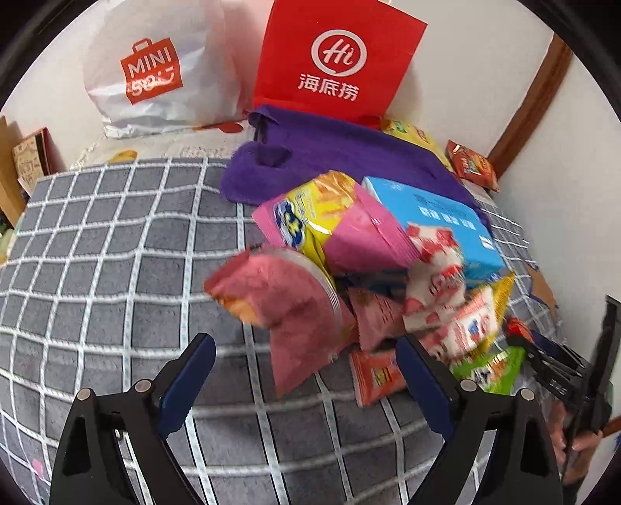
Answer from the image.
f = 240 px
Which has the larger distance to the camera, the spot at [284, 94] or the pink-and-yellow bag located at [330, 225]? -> spot at [284, 94]
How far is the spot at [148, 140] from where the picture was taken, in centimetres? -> 25.7
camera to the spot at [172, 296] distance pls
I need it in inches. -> 5.8
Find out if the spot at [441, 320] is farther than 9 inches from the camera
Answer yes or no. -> no
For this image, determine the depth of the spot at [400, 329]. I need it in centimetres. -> 15.6
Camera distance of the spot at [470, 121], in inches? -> 16.8
